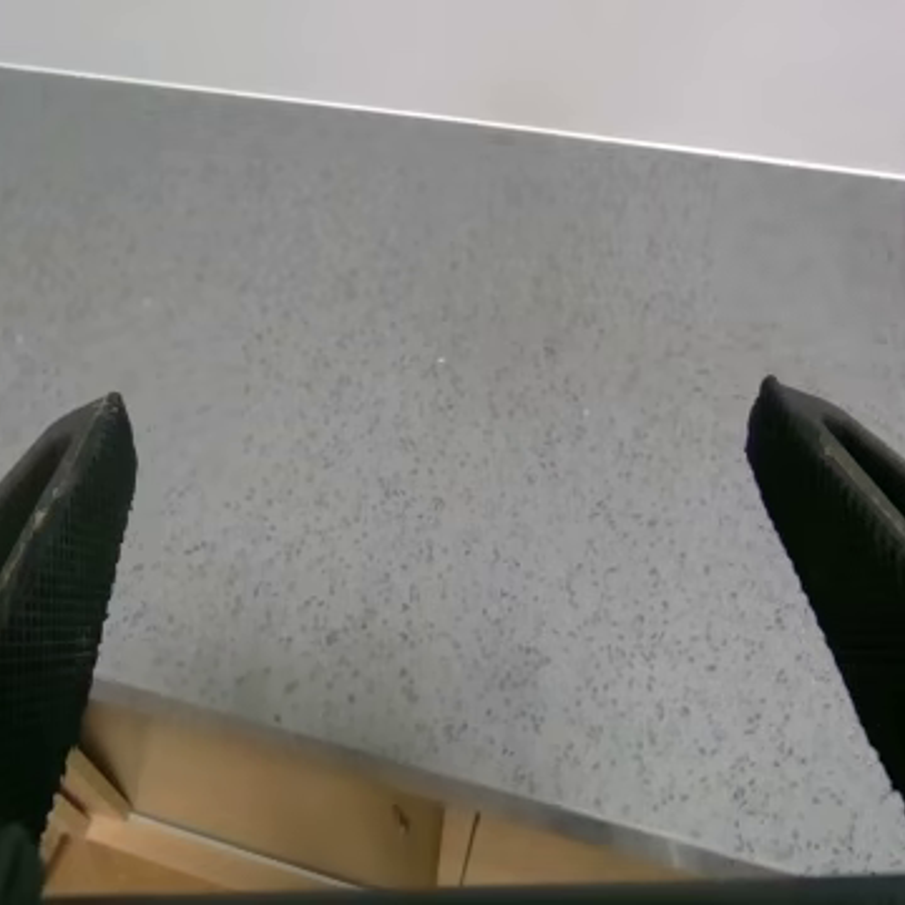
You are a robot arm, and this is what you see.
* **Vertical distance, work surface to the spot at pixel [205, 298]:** 0.0 cm.
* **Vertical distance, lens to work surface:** 37.6 cm.
